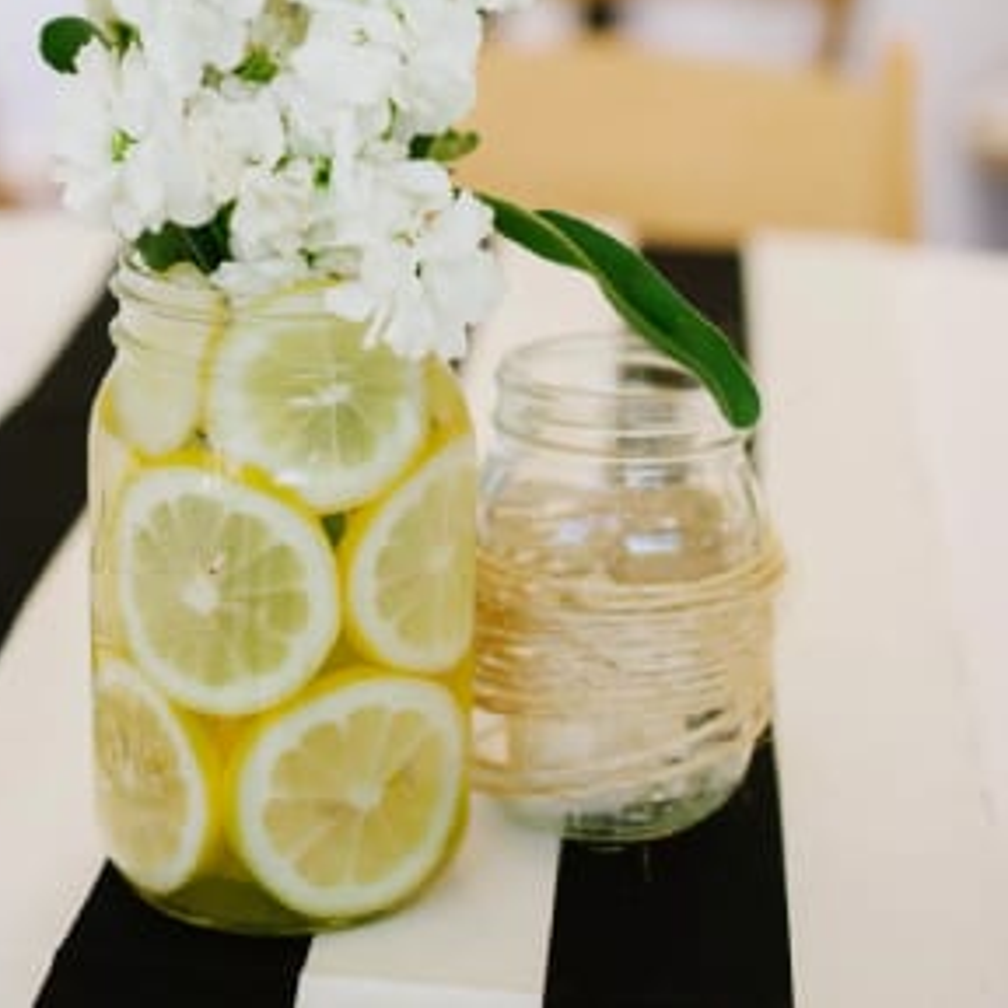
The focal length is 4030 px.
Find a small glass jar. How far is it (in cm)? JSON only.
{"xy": [617, 593], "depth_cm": 107.2}
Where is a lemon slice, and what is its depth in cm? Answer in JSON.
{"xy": [222, 589], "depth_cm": 101.3}
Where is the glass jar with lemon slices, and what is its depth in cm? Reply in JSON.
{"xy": [274, 610], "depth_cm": 101.3}
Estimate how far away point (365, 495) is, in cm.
101.6
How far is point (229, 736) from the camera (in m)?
1.017
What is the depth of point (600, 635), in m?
1.072
